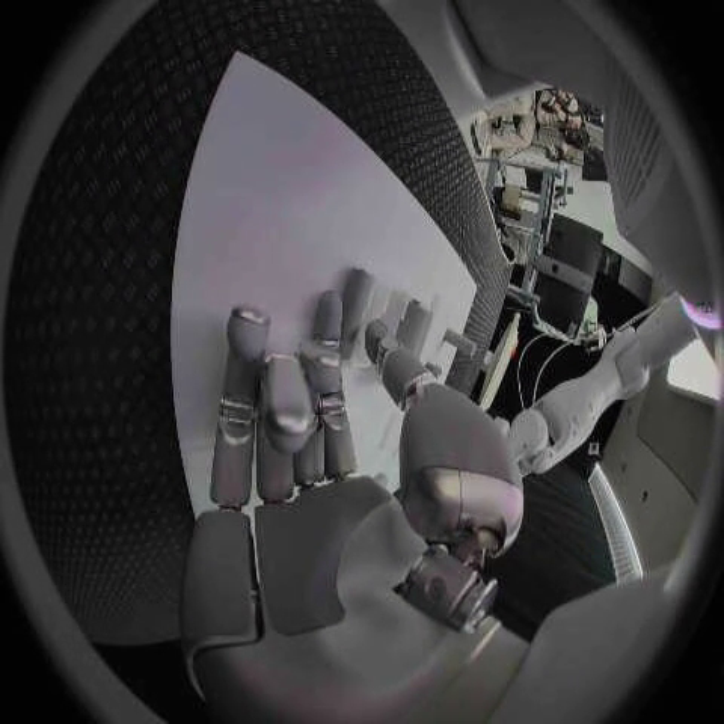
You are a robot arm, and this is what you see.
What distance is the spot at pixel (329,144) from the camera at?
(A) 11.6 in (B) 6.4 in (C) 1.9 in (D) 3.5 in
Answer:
(D)
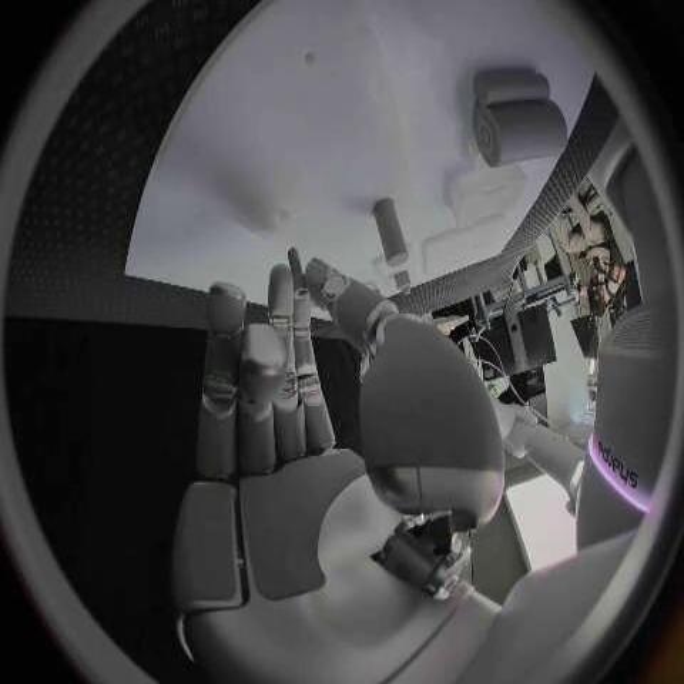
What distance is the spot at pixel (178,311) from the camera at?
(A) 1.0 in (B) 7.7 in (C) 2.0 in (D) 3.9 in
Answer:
(B)
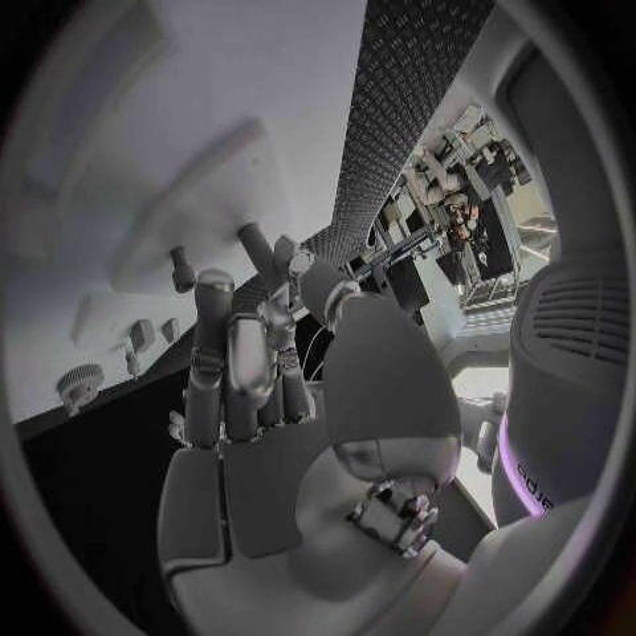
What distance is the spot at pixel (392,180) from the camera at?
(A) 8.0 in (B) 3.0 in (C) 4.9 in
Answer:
(A)
